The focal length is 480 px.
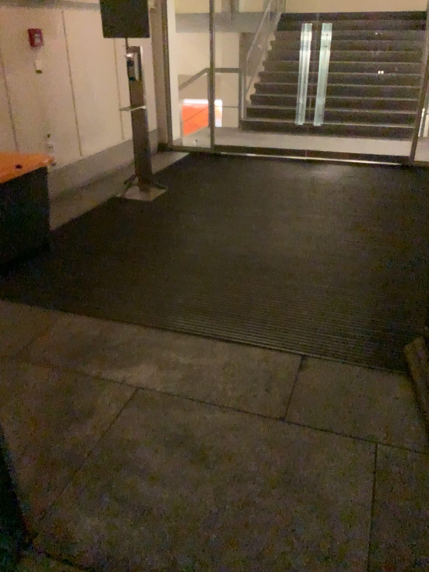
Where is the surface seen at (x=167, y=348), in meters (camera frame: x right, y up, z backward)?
(-0.24, -0.35, -2.46)

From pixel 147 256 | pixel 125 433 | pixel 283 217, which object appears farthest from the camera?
pixel 283 217

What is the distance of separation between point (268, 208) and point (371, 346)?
2.24 m

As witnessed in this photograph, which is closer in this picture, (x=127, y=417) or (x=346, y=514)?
(x=346, y=514)

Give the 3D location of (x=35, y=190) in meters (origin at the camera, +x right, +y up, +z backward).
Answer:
(-1.20, 0.61, -3.23)

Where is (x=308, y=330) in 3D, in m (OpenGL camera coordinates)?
(0.51, -0.28, -2.60)

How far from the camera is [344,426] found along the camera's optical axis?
1.95m

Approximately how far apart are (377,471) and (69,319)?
1782mm

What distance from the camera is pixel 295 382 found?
7.26 ft

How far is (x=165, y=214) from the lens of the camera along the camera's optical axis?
430cm

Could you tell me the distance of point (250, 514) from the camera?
160cm

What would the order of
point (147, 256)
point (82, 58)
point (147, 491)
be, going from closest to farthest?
1. point (147, 491)
2. point (147, 256)
3. point (82, 58)

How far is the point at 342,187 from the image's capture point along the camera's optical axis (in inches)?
196

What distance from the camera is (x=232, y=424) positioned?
1.97 m

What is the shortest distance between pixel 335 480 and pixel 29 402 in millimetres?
1315

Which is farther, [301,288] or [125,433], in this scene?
[301,288]

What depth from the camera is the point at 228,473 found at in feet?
5.74

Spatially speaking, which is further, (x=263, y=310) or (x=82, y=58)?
(x=82, y=58)

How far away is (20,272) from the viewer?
3.28m

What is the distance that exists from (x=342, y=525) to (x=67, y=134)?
432 cm

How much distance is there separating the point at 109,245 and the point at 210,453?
2232mm

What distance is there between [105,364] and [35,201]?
4.82ft

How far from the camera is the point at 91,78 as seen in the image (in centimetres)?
498
